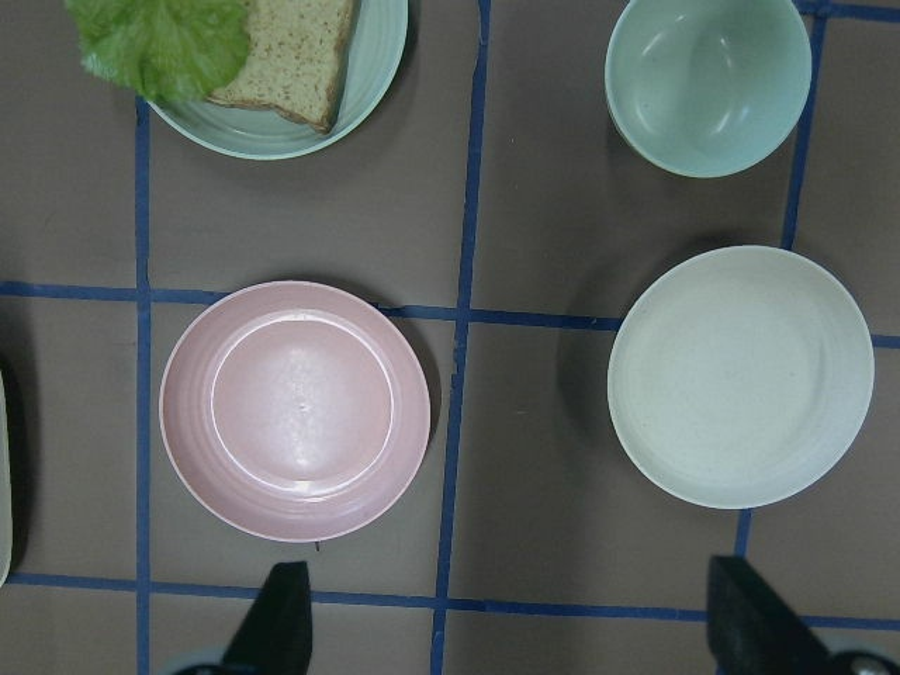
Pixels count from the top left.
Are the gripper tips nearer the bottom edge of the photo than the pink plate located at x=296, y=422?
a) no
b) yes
b
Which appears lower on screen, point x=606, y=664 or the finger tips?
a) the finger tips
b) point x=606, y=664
b
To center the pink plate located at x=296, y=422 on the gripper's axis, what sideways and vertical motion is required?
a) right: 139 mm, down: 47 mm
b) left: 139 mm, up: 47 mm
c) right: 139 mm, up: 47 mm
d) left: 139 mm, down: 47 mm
d
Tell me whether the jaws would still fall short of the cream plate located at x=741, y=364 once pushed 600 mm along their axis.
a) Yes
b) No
b
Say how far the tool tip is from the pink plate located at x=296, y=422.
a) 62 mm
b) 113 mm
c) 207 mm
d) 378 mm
d
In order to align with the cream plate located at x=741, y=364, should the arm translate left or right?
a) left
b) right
b
